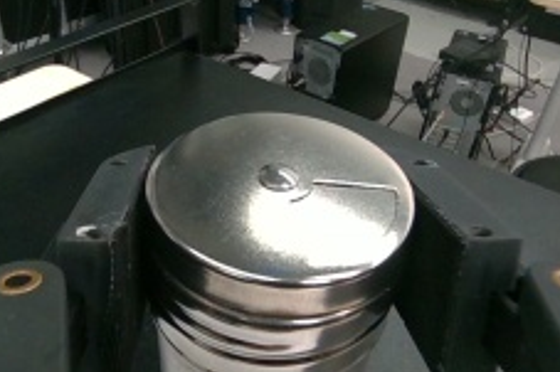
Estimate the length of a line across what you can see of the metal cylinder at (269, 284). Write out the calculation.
Actual span ≈ 3.4 cm
Opposite edges: (154, 284), (393, 284)
Span in the image = 393 − 154 = 239 px
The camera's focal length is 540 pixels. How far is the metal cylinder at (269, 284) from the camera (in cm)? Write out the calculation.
Distance = focal length × actual span / span in the image = 540 × 3.4 / 239 = 7.7 cm
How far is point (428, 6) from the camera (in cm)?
268.1
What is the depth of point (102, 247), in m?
0.069
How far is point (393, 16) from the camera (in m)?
1.681
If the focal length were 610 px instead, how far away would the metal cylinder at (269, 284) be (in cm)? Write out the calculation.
Distance = focal length × actual span / span in the image = 610 × 3.4 / 239 = 8.7 cm
